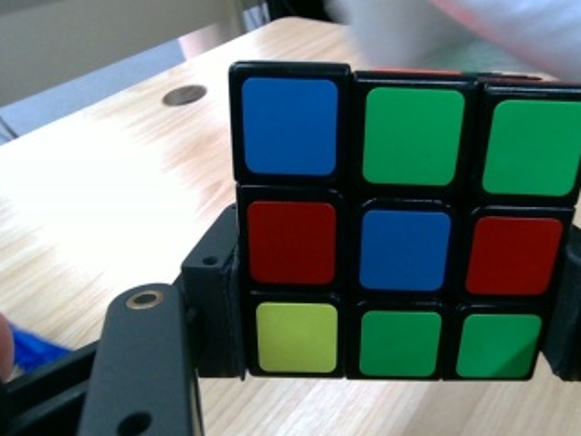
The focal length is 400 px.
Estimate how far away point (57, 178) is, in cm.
33.9
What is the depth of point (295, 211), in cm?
7.4
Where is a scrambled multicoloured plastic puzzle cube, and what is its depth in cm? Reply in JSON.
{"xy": [409, 171], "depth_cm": 7.2}
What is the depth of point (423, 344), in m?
0.082
